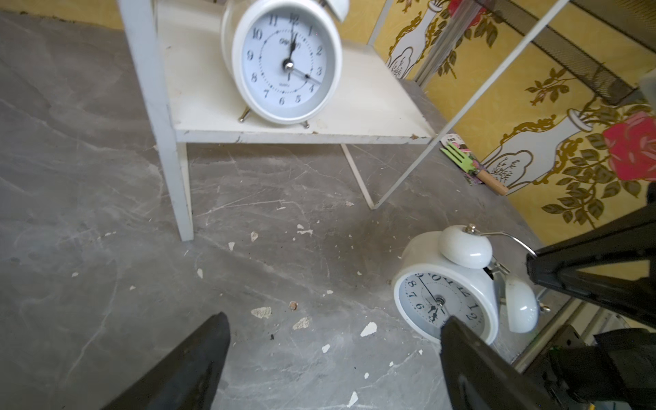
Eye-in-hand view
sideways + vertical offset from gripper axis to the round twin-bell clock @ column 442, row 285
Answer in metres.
0.091 m to the right / 0.053 m down.

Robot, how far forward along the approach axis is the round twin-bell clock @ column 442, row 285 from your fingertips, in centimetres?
7.2 cm.

